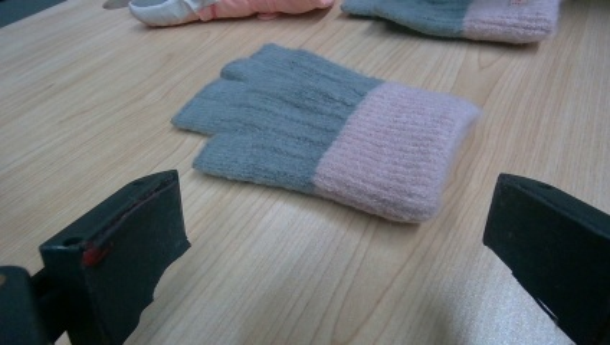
I need to know which of the spot at pixel x=131, y=170 and the spot at pixel x=255, y=59 is farther from the camera.
the spot at pixel x=255, y=59

I need to know which of the spot at pixel x=130, y=51 and the spot at pixel x=337, y=201 is farther from the camera.
the spot at pixel x=130, y=51

I need to know which of the spot at pixel x=366, y=56 and the spot at pixel x=279, y=28 is farther from the camera.
the spot at pixel x=279, y=28

i need the depth for the spot at pixel x=91, y=101
approx. 8.9 in

dist the spot at pixel x=337, y=201 to the spot at pixel x=131, y=170?
approx. 4.6 in

Estimate how far the spot at pixel x=255, y=59 lies from the spot at pixel x=91, y=101 in the physical scene.
approx. 4.9 in

